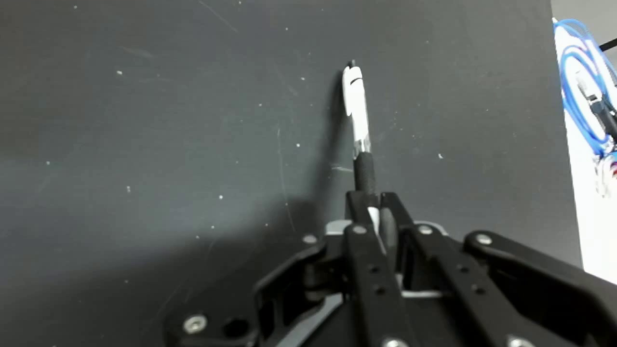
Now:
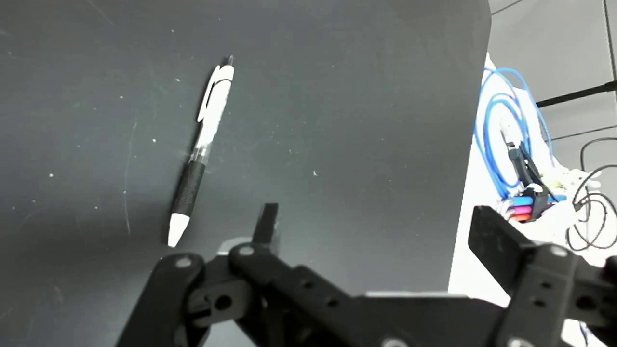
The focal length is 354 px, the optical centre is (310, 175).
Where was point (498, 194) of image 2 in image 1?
[594, 153]
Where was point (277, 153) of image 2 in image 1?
[403, 140]
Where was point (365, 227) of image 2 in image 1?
[496, 206]
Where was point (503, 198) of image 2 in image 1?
[601, 156]
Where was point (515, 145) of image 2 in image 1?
[597, 98]
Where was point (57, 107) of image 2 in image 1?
[210, 124]
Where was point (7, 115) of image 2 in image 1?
[170, 140]
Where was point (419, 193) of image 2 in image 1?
[531, 162]
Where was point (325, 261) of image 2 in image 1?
hidden
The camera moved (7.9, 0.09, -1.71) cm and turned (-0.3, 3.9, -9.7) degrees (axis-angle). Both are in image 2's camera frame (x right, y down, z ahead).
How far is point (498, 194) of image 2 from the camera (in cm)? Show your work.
Match in image 1: (594, 153)
Lens distortion: small
Corrected for the turn = (594, 153) rotated by (0.3, -3.9, 9.7) degrees = (556, 196)
Parallax in x = 556 - 498 = 58 px
Pixels from centre = 556 - 310 = 246 px
Depth = (focal length × move right - pixels from centre × move ahead) / parallax = (354 × 7.9 - 246 × (-1.71)) / 58 = (2796.6 - (-420.66)) / 58 = 3217.26 / 58 = 55.5 cm
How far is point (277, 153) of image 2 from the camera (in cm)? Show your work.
Match in image 1: (403, 140)
Lens distortion: small
Corrected for the turn = (403, 140) rotated by (0.3, -3.9, 9.7) degrees = (382, 153)
Parallax in x = 382 - 277 = 105 px
Pixels from centre = 382 - 310 = 72 px
Depth = (focal length × move right - pixels from centre × move ahead) / parallax = (354 × 7.9 - 72 × (-1.71)) / 105 = (2796.6 - (-123.12)) / 105 = 2919.72 / 105 = 27.8 cm
